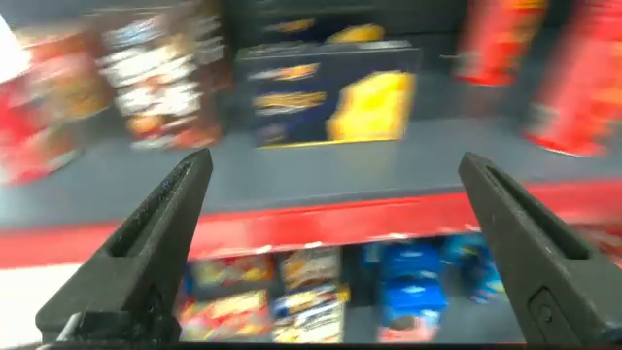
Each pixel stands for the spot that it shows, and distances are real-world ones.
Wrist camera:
<question>Can you measure the spot at pixel x=291, y=178 to the spot at pixel x=509, y=146? Round it.</question>
<answer>About 26 cm, straight-line.</answer>
<question>How much distance separates the camera from the spot at pixel x=31, y=21? Round it.</question>
<answer>That's 46 cm.</answer>
<question>Please compute the straight-line distance between the spot at pixel x=31, y=21 and the spot at pixel x=2, y=173. Round it.</question>
<answer>approx 26 cm</answer>
<question>Give the depth of the spot at pixel x=2, y=173 relative to the camera. Round it.</question>
<answer>Close to 35 cm.</answer>
<question>depth from camera for the spot at pixel x=291, y=178
Round it.</question>
<answer>33 cm.</answer>
<question>Distance of the spot at pixel x=472, y=80 relative to the spot at pixel x=389, y=113? Round it.</question>
<answer>23 cm or so.</answer>
<question>Looking at this photo, what's the depth of the spot at pixel x=509, y=146? Round it.</question>
<answer>About 36 cm.</answer>
<question>Is the gap between the camera and the spot at pixel x=389, y=113 smaller than 20 cm?</question>
<answer>No.</answer>
